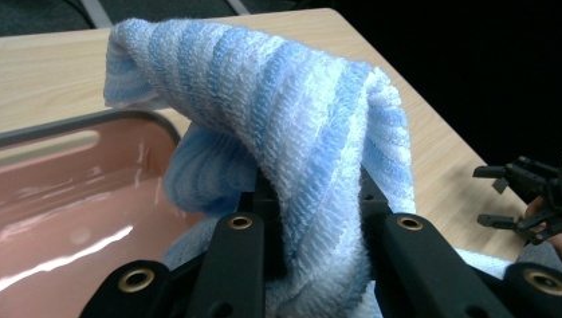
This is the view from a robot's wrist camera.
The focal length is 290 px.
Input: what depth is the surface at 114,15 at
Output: about 128.2 cm
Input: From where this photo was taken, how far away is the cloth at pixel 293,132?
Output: about 8.0 cm
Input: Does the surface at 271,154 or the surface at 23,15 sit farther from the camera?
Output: the surface at 23,15
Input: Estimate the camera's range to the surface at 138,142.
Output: about 28.7 cm
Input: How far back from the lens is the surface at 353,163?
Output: about 7.9 cm
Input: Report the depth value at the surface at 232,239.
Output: about 6.6 cm
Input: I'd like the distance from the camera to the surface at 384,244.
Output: about 7.2 cm
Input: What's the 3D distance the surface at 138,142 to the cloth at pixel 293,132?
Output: about 25.2 cm
